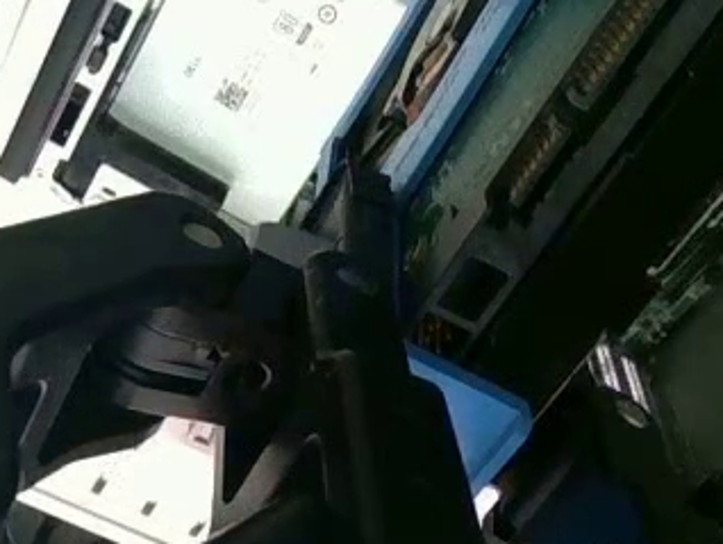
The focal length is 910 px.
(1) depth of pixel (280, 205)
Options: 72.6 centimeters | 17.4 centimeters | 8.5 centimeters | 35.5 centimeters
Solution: 35.5 centimeters
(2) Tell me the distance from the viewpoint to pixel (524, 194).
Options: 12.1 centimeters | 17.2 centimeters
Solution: 12.1 centimeters
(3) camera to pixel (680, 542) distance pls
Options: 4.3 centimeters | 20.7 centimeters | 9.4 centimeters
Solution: 9.4 centimeters
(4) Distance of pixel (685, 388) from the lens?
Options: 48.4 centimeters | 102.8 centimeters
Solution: 48.4 centimeters
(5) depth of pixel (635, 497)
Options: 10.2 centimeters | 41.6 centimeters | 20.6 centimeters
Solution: 10.2 centimeters
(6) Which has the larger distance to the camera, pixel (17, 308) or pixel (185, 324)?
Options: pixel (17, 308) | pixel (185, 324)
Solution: pixel (185, 324)
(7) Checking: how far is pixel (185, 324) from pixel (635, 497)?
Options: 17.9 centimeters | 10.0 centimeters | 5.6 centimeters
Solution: 5.6 centimeters
